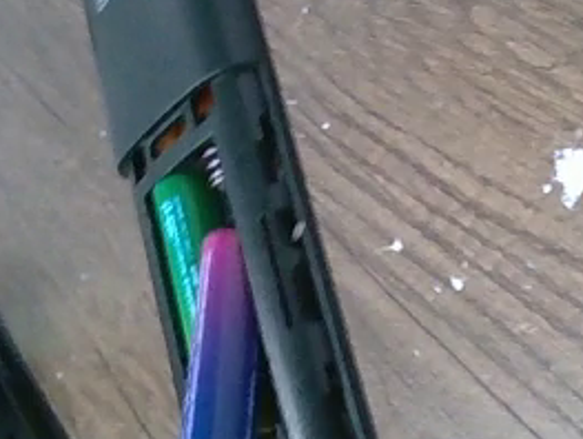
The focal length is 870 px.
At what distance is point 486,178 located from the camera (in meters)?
0.310

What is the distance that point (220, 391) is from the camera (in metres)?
0.118

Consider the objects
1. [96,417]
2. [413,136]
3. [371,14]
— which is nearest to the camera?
[413,136]

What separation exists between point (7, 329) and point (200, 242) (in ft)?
1.402

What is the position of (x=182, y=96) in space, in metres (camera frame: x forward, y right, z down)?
(0.134, -0.016, -0.019)

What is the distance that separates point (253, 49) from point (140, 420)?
0.326 metres

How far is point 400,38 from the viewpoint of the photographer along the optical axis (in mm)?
352

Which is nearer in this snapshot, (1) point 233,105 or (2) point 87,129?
(1) point 233,105

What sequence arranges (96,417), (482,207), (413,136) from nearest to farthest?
1. (482,207)
2. (413,136)
3. (96,417)

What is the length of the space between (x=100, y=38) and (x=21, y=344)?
0.396 m

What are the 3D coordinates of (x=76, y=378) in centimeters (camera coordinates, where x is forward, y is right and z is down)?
(47.1, -11.2, 8.4)

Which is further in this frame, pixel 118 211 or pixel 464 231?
pixel 118 211

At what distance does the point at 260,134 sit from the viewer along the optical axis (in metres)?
0.128

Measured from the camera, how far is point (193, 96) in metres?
0.135

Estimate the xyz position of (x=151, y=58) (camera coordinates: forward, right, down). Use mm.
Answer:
(141, -22, -26)

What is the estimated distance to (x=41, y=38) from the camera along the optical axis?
22.25 inches

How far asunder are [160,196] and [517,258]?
0.184 m

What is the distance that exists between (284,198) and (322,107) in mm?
257

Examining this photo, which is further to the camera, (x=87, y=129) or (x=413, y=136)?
(x=87, y=129)

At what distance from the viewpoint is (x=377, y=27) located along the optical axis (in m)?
0.362

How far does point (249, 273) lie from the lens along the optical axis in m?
0.123

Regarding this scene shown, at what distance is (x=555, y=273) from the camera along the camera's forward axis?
283 millimetres

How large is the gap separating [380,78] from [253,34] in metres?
0.228
